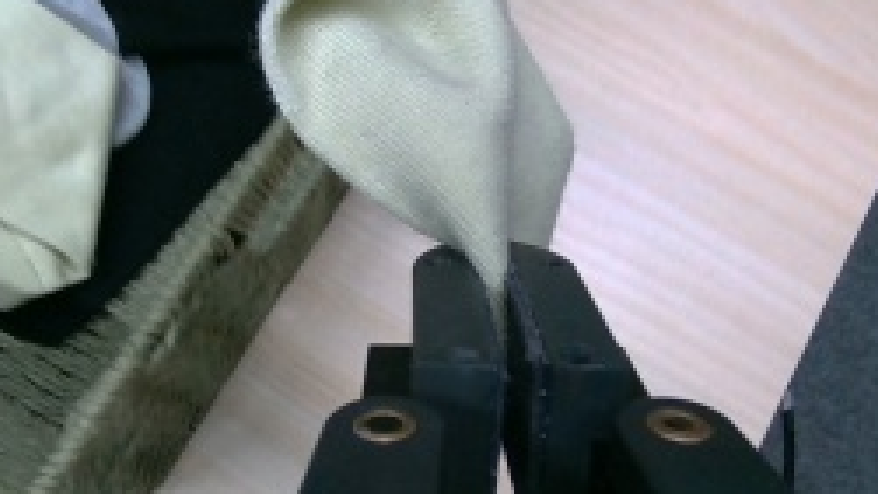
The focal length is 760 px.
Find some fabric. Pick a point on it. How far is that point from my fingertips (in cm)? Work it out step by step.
Where the fingertips would meet: pixel (478, 303), depth ~ 11.2 cm
Fabric: pixel (418, 103), depth ~ 11.4 cm
Forward = object depth - fingertip depth = 11.4 - 11.2 = 0.2 cm
Right of the fingertips ~ -0.9 cm
Down from the fingertips ~ -3.0 cm
Straight-line distance = sqrt(forward**2 + right**2 + down**2) = sqrt(0.2**2 + (-0.9)**2 + (-3.0)**2) = 3.1 cm
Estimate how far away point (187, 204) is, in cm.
30.9
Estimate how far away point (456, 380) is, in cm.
8.2
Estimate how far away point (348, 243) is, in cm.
31.7
